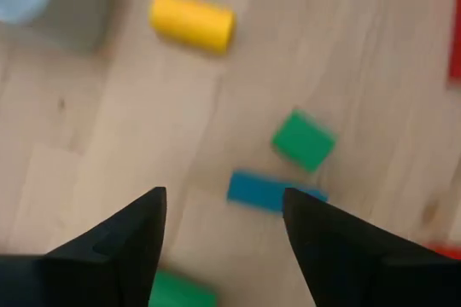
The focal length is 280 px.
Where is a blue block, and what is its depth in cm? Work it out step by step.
Location: (256, 190)
Edges: (273, 210), (281, 180)
Size in the image = √((281 - 273)² + (210 - 180)²) = 31 px
Physical size ≈ 2.3 cm
Distance = focal length · physical size / size in the image = 280 · 2.3 / 31 = 20.8 cm
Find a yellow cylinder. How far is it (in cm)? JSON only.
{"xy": [197, 22], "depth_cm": 19.6}
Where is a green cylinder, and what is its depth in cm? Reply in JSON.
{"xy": [176, 292], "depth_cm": 21.1}
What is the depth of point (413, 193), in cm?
20.9
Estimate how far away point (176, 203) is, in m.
0.23
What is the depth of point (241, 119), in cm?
21.9
